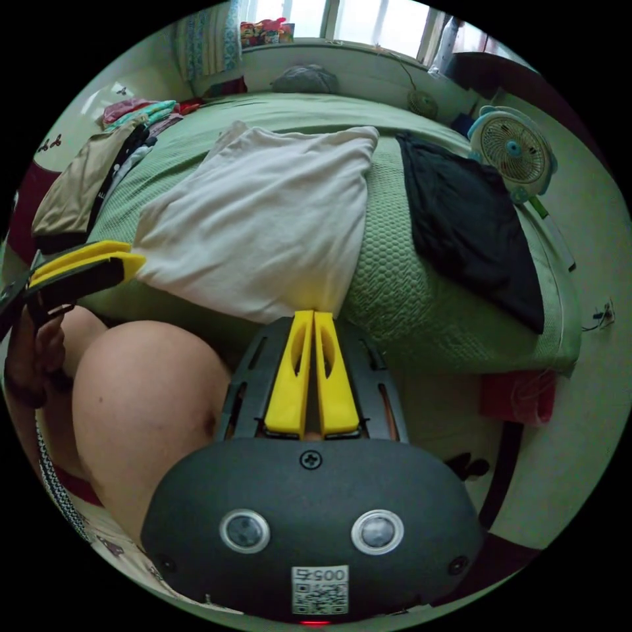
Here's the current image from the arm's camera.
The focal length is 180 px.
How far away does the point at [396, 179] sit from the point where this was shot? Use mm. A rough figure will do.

216mm.

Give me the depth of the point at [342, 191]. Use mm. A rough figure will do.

183mm.

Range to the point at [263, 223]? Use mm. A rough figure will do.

165mm.

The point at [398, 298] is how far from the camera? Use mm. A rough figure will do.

175mm.

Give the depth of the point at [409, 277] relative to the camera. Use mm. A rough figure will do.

172mm.

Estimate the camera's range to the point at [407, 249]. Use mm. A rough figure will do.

174mm.

